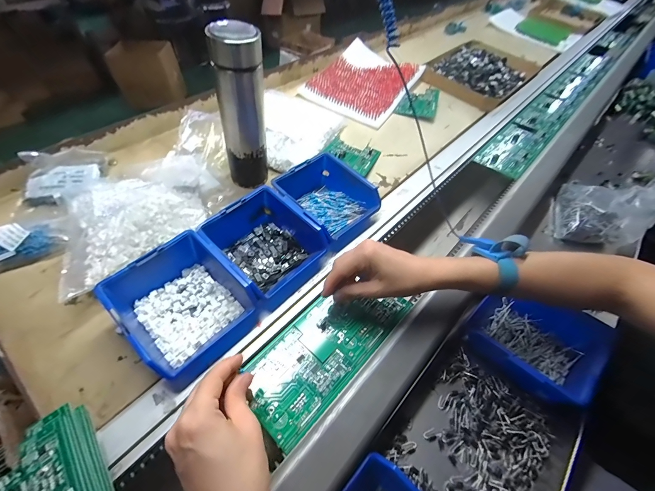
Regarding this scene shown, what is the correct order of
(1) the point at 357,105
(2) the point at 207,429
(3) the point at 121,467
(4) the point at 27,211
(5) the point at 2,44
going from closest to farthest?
(2) the point at 207,429 < (3) the point at 121,467 < (4) the point at 27,211 < (1) the point at 357,105 < (5) the point at 2,44

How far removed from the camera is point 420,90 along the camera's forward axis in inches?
31.61

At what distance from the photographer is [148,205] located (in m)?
0.414

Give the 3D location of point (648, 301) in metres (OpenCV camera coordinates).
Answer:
(0.306, 0.053, 0.282)

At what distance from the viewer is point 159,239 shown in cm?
40.3

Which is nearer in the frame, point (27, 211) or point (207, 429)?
point (207, 429)

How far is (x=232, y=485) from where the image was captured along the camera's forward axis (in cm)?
19.3

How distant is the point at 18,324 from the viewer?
0.338 meters

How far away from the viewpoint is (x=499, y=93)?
0.776 m

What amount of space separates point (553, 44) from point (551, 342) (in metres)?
1.086

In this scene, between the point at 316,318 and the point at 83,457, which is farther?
the point at 316,318

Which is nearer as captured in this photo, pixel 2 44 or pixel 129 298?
pixel 129 298

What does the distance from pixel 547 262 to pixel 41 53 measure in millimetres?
2870

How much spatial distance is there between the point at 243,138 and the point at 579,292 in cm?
45.8

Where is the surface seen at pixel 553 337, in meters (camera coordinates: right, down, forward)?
(0.293, 0.120, 0.384)

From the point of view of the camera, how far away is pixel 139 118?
520 millimetres

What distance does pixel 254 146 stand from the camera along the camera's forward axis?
0.446 meters

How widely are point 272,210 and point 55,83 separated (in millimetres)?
2533

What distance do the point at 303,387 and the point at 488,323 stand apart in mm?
265

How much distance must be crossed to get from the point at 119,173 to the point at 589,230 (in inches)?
31.02

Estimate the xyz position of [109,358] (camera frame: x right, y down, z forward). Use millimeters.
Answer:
(-244, 126, 331)

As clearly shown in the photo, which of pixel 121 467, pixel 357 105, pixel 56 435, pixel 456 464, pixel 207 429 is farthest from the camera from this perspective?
pixel 357 105

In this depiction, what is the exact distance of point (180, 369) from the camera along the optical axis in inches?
11.88
